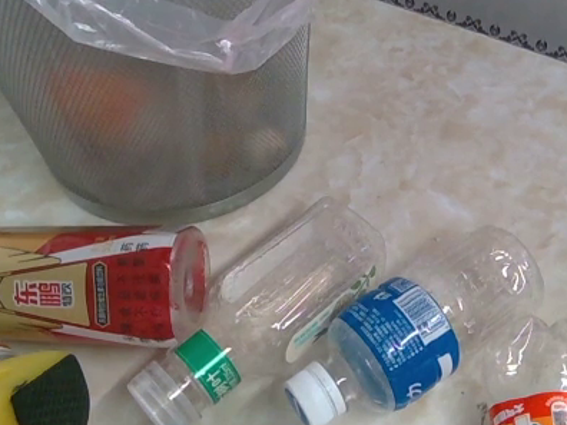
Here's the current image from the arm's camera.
Question: Rotate the picture so its left edge becomes the top. Is the red-labelled bottle at (100, 285) now below or above the blue-labelled bottle at (400, 339)?
Answer: above

Question: A box must be placed so both the blue-labelled bottle at (400, 339) and the red-labelled bottle at (100, 285) are to its left in the image. Which one should it sit just beside, the blue-labelled bottle at (400, 339) or the red-labelled bottle at (100, 285)?
Answer: the blue-labelled bottle

